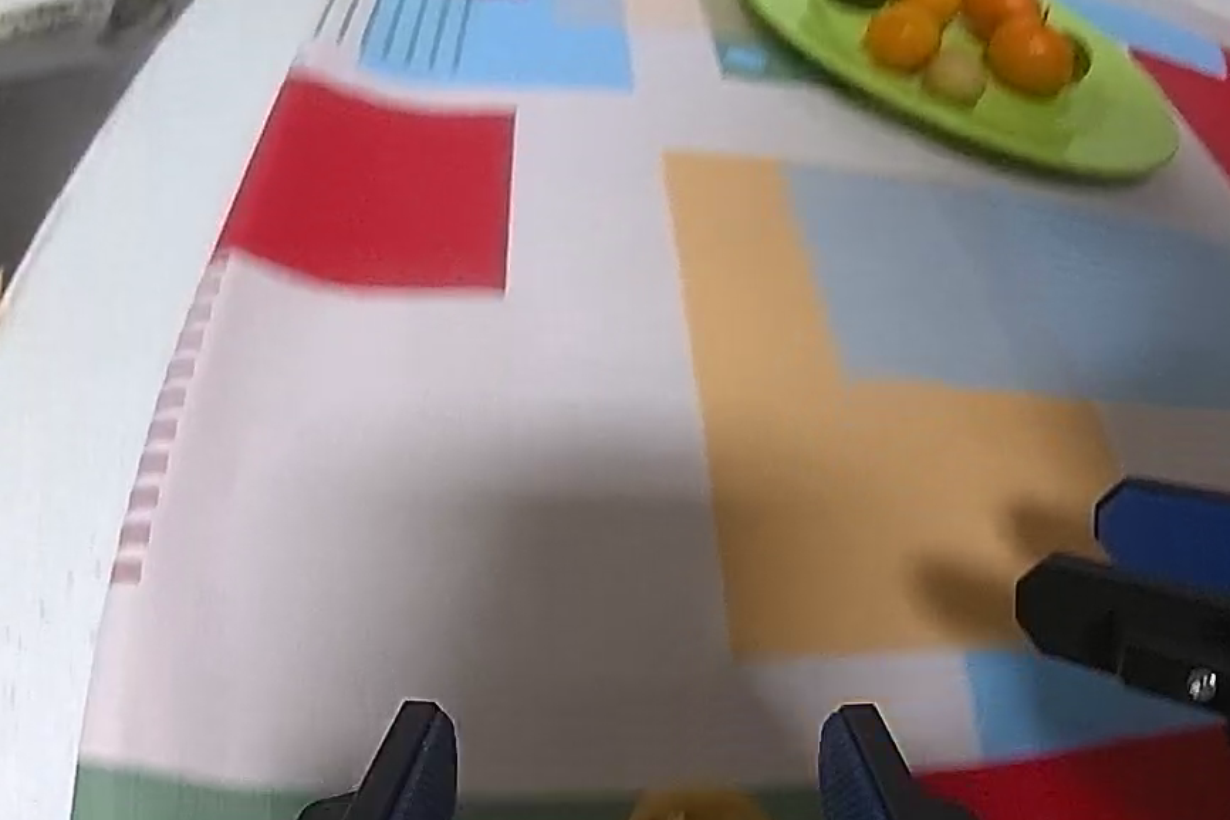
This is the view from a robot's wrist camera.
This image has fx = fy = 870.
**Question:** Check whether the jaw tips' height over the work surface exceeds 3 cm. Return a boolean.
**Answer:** true

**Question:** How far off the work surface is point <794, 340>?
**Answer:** roughly 0.0 cm

